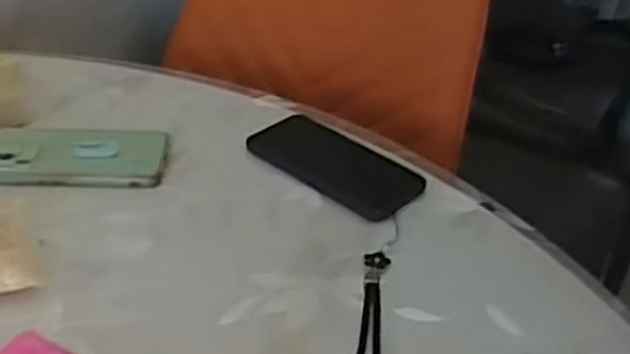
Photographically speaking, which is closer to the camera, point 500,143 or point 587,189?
point 587,189

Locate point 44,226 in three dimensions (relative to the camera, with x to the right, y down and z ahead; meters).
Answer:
(-0.207, 0.038, 0.619)

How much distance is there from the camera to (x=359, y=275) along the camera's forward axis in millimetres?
598

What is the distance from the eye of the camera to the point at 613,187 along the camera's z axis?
1141mm

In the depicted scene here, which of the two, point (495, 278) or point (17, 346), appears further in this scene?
point (495, 278)

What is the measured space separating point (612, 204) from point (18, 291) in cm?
86.5

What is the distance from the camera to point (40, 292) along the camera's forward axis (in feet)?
1.87

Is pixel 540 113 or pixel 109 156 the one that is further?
pixel 540 113

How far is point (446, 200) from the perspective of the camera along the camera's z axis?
26.69 inches

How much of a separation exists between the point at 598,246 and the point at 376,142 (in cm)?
60.7

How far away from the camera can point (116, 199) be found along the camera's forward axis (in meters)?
0.66

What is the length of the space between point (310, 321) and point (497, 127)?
95.4 cm

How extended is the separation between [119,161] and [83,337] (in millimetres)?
195

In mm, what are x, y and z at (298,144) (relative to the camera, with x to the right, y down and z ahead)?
(-15, -29, 721)

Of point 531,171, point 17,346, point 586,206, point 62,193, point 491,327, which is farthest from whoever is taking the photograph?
point 531,171

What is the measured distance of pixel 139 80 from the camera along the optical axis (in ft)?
2.66

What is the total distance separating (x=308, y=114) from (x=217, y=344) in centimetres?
29.5

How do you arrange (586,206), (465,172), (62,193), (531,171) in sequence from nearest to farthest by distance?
(62,193) < (586,206) < (531,171) < (465,172)

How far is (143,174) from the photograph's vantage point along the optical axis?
26.91 inches

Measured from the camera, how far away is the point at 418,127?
0.81m

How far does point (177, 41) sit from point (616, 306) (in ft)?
2.03

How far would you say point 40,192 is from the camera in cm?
66.2

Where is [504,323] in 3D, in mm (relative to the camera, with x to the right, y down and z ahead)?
(136, 105, 572)
